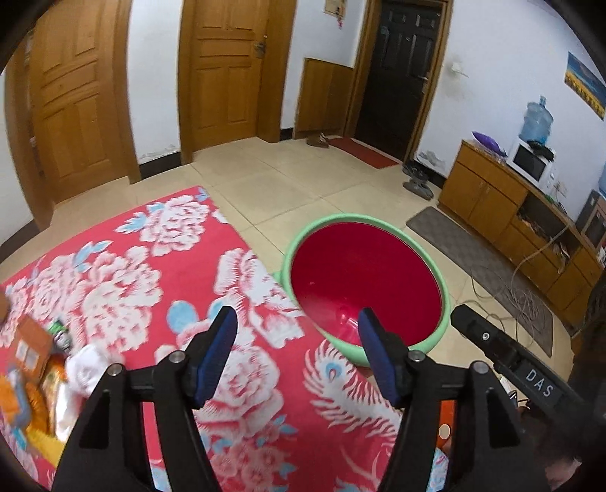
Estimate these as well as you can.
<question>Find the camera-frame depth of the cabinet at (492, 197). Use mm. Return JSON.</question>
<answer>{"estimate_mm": 1147}</answer>
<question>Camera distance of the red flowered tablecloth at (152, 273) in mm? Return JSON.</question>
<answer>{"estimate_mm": 238}</answer>
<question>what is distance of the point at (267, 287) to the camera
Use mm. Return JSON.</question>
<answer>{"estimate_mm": 248}</answer>
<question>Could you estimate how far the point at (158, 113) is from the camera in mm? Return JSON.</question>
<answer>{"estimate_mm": 1187}</answer>
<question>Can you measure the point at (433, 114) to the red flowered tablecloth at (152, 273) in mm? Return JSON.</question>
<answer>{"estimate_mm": 2391}</answer>
